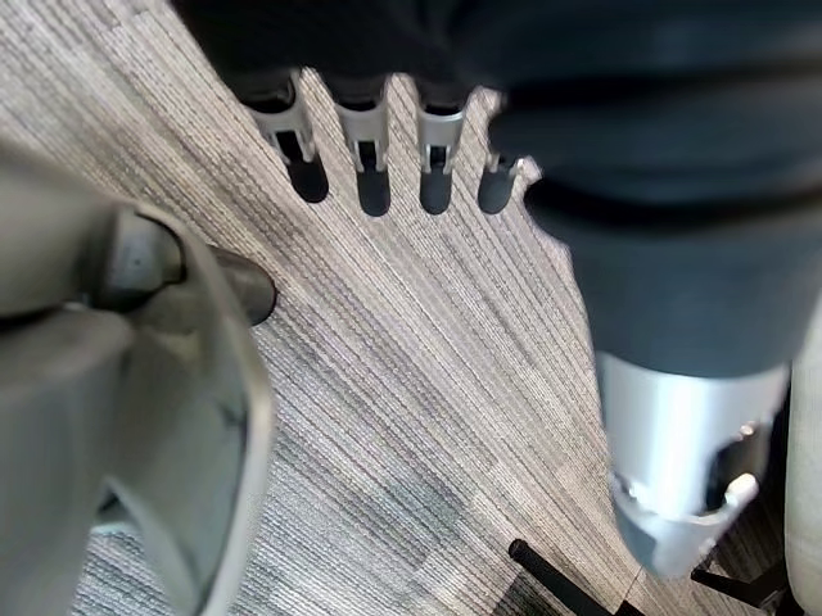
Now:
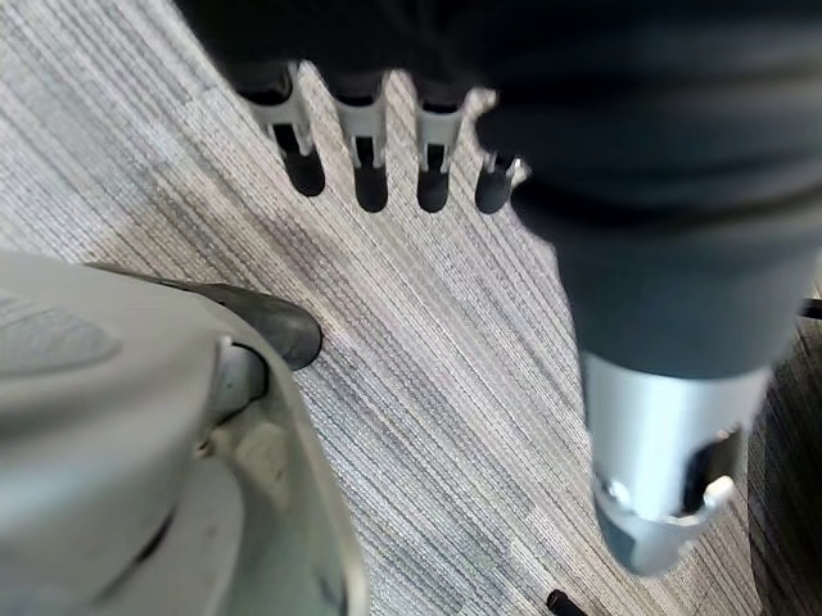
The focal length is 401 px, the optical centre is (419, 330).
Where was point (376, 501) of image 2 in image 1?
[339, 459]
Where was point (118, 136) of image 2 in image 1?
[37, 65]
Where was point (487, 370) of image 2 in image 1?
[452, 328]
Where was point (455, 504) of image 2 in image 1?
[419, 461]
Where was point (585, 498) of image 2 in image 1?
[546, 454]
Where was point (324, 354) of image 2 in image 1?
[279, 311]
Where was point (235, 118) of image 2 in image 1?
[170, 47]
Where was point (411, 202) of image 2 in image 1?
hidden
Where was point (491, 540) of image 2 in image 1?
[455, 494]
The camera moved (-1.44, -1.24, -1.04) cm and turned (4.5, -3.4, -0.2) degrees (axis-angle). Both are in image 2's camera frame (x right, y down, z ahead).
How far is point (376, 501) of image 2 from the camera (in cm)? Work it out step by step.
Same point in image 1: (339, 459)
Lens distortion: small
Corrected for the turn = (339, 459) rotated by (-4.5, 3.4, 0.2) degrees = (361, 493)
Disparity in x = 361 - 376 = -15 px
Pixels from centre = 361 - 419 = -58 px
Depth = (focal length × move right - pixels from centre × move ahead) / disparity = (401 × (-1.44) - (-58) × (-1.04)) / (-15) = (-577.44 - 60.32) / (-15) = -637.76 / (-15) = 42.5 cm
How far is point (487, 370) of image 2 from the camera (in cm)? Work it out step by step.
Same point in image 1: (452, 328)
Lens distortion: small
Corrected for the turn = (452, 328) rotated by (-4.5, 3.4, 0.2) degrees = (476, 360)
Disparity in x = 476 - 487 = -11 px
Pixels from centre = 476 - 419 = 57 px
Depth = (focal length × move right - pixels from centre × move ahead) / disparity = (401 × (-1.44) - 57 × (-1.04)) / (-11) = (-577.44 - (-59.28)) / (-11) = -518.16 / (-11) = 47.1 cm
